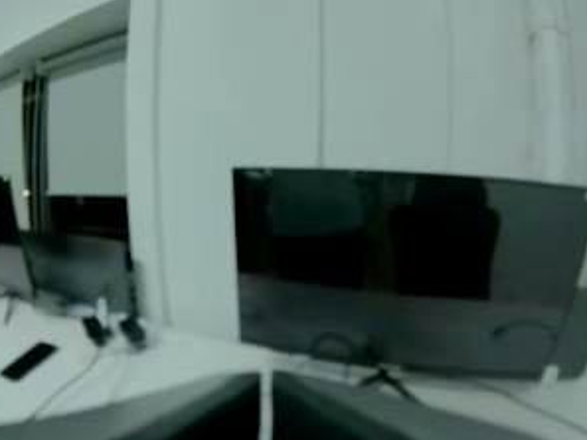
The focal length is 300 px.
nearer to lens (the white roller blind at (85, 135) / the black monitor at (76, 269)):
the black monitor
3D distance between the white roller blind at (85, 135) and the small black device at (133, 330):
882 millimeters
